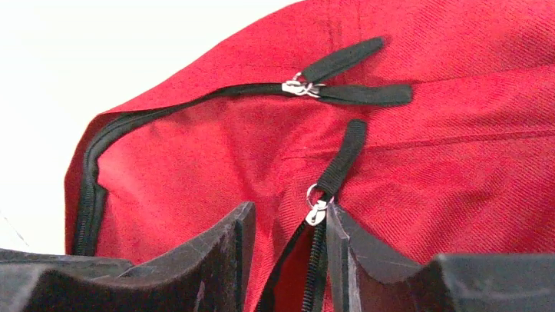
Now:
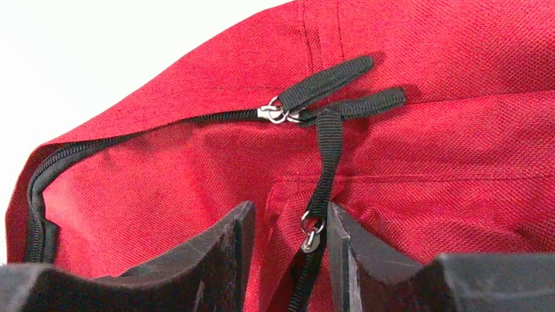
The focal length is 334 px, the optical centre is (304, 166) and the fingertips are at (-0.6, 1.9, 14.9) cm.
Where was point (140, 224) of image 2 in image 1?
[179, 188]
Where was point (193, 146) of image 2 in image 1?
[226, 117]
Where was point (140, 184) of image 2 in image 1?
[180, 152]
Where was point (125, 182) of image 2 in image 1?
[168, 150]
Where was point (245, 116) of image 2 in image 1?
[272, 90]
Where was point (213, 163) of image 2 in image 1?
[242, 131]
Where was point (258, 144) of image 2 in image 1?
[281, 115]
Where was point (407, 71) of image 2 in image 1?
[412, 52]
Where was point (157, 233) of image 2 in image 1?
[194, 196]
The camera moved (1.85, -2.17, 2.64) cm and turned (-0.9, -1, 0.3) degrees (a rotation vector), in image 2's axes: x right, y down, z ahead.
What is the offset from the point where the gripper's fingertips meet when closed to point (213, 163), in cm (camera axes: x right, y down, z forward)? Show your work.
Match in image 1: (242, 131)
Lens distortion: small
Corrected for the turn = (242, 131) rotated by (0.9, 1, -0.3) degrees = (248, 126)
Parallax in y = 126 - 163 = -37 px
Pixels from centre = 126 - 166 = -40 px
Depth = (focal length × move down - pixels from centre × move ahead) / parallax = (334 × (-2.17) - (-40) × 2.64) / (-37) = (-724.78 - (-105.6)) / (-37) = -619.18 / (-37) = 16.7 cm
Right of the camera = (x - centre x) × depth / focal length = (213 - 304) × 16.7 / 334 = -4.5 cm
Down from the camera = (y - centre y) × depth / focal length = (163 - 166) × 16.7 / 334 = -0.1 cm
Offset = (right, down, depth) - fingertips = (-4.5, -0.1, 16.7) - (-0.6, 1.9, 14.9) = (-3.9, -2.0, 1.8) cm
If I closed now, would that point be between the fingertips? no
